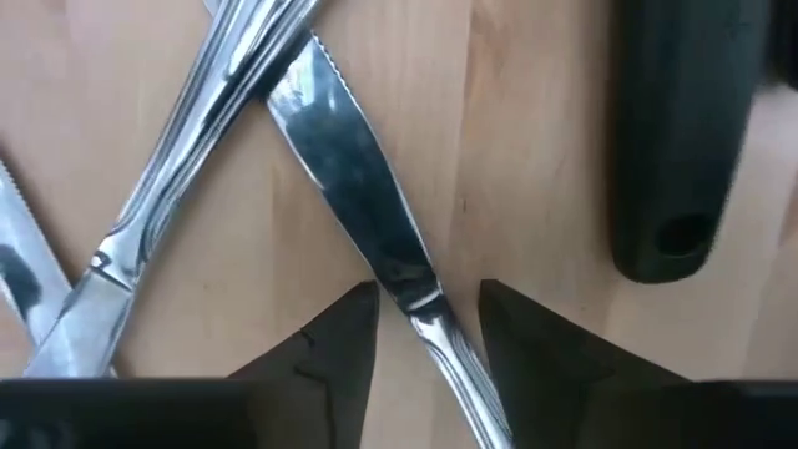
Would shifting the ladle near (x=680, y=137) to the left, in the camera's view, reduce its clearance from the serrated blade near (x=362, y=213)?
yes
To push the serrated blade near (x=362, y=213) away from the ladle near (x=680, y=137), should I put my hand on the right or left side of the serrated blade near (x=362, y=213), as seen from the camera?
right
